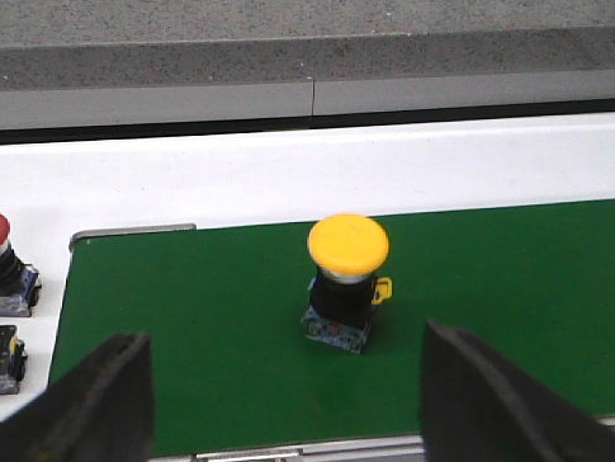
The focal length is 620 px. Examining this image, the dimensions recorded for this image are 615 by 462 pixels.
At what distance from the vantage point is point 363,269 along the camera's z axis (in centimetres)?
28.5

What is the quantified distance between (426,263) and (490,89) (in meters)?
0.26

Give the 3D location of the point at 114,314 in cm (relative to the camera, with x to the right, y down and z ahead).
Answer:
(-10.9, 4.7, 34.9)

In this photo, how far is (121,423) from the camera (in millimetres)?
94

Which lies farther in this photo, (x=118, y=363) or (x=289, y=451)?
(x=289, y=451)

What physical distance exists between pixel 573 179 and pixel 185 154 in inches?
13.02

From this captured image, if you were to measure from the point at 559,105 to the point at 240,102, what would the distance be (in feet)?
0.99

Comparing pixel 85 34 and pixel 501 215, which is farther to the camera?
pixel 85 34

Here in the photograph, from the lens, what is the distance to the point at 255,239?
39.0 cm

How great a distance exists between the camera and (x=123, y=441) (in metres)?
0.10

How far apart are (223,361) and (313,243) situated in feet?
0.29

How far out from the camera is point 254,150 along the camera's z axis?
1.810 feet

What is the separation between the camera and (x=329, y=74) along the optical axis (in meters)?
0.53

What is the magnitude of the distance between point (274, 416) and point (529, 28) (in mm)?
382

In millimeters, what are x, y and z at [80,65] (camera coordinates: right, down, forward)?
(-185, -135, 501)

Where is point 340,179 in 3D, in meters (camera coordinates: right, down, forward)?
(0.028, -0.044, 0.528)

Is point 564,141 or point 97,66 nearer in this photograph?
point 97,66

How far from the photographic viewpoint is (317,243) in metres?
0.29

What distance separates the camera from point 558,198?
0.52 metres

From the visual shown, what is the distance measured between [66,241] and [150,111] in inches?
5.70

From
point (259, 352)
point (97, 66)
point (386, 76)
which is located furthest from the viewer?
point (386, 76)

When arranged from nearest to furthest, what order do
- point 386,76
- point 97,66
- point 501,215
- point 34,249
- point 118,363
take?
point 118,363
point 501,215
point 34,249
point 97,66
point 386,76

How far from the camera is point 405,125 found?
578 millimetres
